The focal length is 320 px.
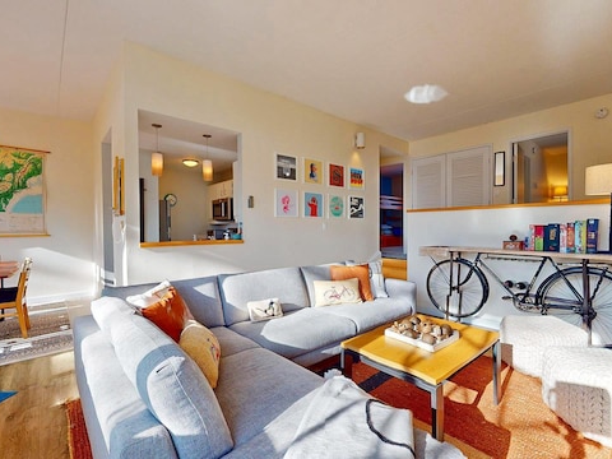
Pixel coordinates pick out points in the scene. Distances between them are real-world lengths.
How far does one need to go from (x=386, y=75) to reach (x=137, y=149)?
2850 millimetres

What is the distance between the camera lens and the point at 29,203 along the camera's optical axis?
16.2 feet

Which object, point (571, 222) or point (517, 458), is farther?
point (571, 222)

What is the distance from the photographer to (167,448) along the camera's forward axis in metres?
1.01

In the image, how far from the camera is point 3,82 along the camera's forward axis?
392 centimetres

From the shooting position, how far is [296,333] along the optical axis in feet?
7.66

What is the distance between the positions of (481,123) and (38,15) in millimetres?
5690

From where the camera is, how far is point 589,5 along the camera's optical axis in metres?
2.44

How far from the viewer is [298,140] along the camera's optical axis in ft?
14.8

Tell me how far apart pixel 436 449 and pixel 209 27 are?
11.0ft

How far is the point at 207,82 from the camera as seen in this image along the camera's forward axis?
3.62 meters

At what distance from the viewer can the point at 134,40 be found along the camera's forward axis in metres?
3.07

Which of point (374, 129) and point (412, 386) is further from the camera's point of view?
point (374, 129)

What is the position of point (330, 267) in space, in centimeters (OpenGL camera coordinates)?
(27, -40, -335)

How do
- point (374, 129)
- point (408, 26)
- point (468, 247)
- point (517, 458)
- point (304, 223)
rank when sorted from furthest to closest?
point (374, 129) > point (304, 223) > point (468, 247) > point (408, 26) > point (517, 458)

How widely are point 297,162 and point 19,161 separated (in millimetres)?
4148

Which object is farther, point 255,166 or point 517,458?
point 255,166

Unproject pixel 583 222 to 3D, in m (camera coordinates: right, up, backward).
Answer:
(2.54, 0.06, -2.82)

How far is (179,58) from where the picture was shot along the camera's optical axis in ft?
11.0

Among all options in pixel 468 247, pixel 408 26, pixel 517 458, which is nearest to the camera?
pixel 517 458

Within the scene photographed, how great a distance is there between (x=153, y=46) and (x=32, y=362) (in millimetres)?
3137

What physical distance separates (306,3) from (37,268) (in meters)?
5.32

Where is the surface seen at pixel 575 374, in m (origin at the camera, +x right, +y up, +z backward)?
(1.59, -0.85, -1.82)
